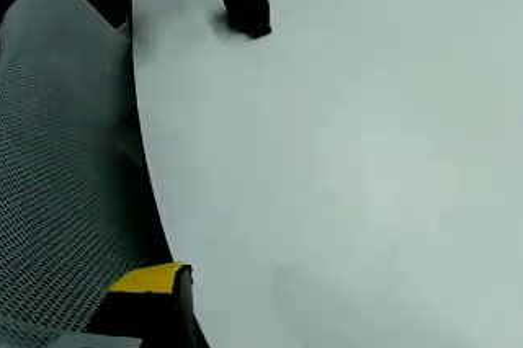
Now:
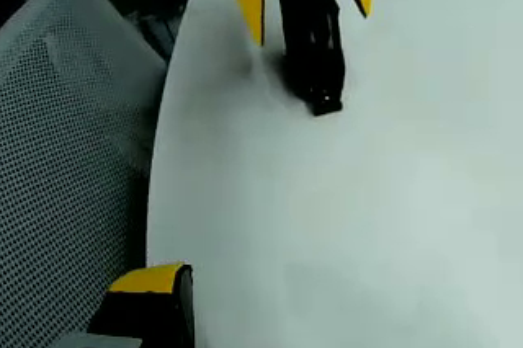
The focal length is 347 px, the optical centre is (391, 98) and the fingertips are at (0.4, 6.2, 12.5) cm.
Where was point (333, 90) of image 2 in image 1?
[263, 21]
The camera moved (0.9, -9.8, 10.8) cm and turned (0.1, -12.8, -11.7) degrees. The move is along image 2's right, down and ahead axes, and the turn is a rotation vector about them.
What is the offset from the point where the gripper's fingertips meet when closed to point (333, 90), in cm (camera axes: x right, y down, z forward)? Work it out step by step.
In image 1: (263, 21)
Lens distortion: too large to triangulate
Estimated depth ≈ 27.4 cm
Right of the camera = (x − centre x) × depth / focal length = (333 − 391) × 27.4 / 347 = -4.6 cm
Down from the camera = (y − centre y) × depth / focal length = (90 − 98) × 27.4 / 347 = -0.6 cm
Offset = (right, down, depth) − fingertips = (-4.6, -0.6, 27.4) − (0.4, 6.2, 12.5) = (-5.0, -6.8, 14.9) cm
Would the fingertips close on that exact spot? no
